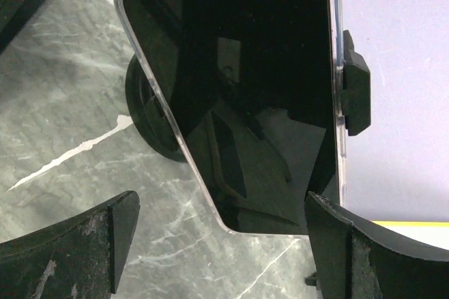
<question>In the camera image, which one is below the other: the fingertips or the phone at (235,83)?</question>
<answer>The fingertips.</answer>
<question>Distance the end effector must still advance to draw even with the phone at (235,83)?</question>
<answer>Approx. 1.9 cm.</answer>
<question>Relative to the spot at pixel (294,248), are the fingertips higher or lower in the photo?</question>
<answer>Higher.</answer>
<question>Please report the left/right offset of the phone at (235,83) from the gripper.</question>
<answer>Right: 0.7 cm.</answer>
